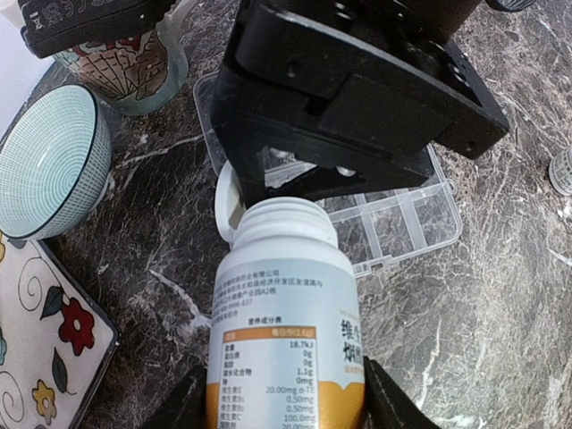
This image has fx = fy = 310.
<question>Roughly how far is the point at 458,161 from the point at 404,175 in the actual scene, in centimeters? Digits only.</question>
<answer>12.4</answer>
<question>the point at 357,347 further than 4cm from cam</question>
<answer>Yes</answer>
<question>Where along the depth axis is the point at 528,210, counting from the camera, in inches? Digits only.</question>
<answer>6.3</answer>
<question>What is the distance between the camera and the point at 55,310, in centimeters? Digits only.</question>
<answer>17.4</answer>
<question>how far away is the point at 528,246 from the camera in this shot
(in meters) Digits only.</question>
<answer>0.153</answer>
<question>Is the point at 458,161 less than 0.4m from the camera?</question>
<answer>Yes</answer>
